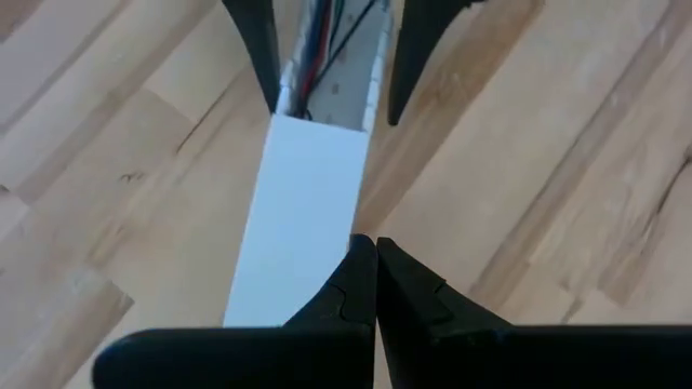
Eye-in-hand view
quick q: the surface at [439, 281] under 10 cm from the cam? yep
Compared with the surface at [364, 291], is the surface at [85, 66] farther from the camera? yep
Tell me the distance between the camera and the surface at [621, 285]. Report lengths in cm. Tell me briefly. Roughly 22.3 cm.
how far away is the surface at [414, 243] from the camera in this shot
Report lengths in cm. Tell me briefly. I'd estimate 22.1 cm.
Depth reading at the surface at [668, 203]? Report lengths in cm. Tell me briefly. Looks like 23.1 cm.
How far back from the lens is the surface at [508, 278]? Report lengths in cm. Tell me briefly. It's roughly 22.0 cm from the lens.
